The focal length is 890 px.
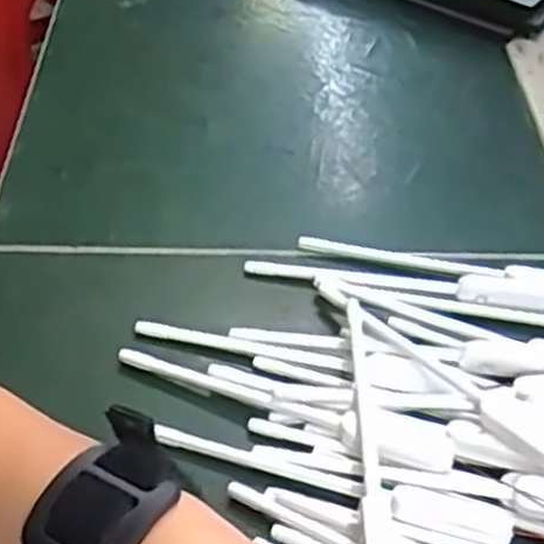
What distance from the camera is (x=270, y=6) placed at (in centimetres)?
62.1

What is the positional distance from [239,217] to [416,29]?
23.3 centimetres

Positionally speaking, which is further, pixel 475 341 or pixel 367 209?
pixel 367 209

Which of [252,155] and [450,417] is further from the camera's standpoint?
[252,155]

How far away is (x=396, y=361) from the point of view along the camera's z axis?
371 millimetres

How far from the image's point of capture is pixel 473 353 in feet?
1.232

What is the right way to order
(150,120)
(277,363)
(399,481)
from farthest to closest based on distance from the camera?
1. (150,120)
2. (277,363)
3. (399,481)

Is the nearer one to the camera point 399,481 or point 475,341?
point 399,481

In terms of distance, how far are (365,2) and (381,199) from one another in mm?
218

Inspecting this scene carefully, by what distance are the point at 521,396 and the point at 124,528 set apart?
18.2 cm

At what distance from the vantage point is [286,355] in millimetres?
384

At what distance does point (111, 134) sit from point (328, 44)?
161mm

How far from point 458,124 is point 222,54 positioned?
15.9 centimetres

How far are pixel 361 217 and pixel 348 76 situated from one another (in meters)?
0.134

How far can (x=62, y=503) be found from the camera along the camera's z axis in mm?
242

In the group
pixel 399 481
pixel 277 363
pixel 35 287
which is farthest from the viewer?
pixel 35 287

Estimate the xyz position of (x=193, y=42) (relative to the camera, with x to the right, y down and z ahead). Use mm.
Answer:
(-50, -148, 587)

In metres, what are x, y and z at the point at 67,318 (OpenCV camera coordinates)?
(-0.091, 0.021, 0.402)

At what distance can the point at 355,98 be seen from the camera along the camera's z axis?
0.534m

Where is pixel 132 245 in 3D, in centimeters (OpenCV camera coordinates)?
(-6.7, -1.3, 43.9)

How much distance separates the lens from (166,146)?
0.504 m

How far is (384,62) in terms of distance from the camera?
0.571m

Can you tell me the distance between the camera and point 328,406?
1.161ft
